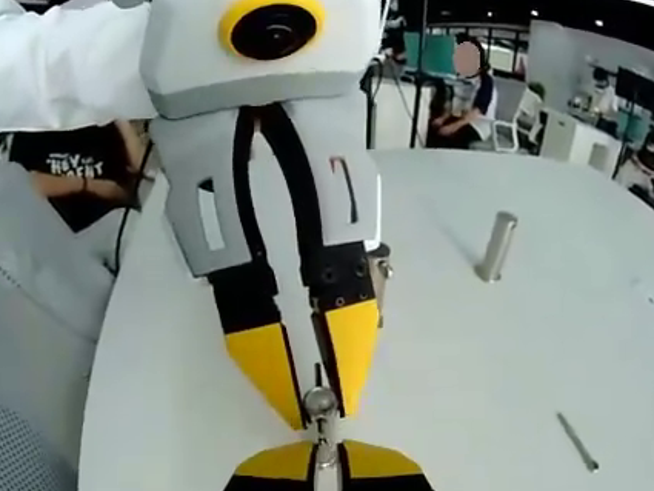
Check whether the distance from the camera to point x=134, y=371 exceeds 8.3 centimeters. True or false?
true
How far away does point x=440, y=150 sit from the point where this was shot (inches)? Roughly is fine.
25 inches
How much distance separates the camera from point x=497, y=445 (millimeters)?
147 millimeters
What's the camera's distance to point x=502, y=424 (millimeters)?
159 millimeters
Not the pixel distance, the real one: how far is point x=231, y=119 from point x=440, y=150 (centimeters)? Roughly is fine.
60 centimeters
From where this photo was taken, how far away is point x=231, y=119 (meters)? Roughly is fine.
0.11 meters
